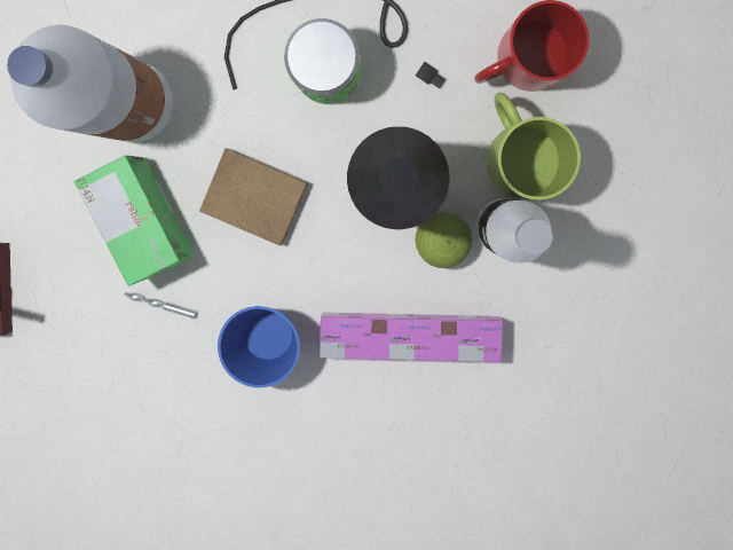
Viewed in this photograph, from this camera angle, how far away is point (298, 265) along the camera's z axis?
3.452 feet

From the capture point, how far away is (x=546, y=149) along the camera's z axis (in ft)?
3.382

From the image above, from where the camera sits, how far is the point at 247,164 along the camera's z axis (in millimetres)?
1020

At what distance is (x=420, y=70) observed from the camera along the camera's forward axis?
40.27 inches

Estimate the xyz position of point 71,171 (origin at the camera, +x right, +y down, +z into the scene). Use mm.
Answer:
(-326, -115, 1048)

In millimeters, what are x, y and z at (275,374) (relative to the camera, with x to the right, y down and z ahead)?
(-97, 105, 1005)

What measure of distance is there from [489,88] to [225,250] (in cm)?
34.1

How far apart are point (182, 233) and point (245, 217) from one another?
7.6 cm

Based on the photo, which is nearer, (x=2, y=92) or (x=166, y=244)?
(x=166, y=244)

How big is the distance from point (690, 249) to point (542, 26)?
0.958ft

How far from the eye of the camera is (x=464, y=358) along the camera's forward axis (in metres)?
1.018

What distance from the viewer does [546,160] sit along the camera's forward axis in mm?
1032

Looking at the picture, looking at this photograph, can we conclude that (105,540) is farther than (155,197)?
Yes

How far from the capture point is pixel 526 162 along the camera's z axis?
1033 mm

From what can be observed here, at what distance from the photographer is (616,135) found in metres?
1.032

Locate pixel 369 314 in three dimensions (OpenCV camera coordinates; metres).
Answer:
(0.003, 0.044, 1.044)

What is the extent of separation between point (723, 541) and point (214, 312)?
63.0cm

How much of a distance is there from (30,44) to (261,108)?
308 millimetres

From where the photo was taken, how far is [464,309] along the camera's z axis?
105.3cm

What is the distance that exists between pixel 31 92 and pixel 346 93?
0.335m
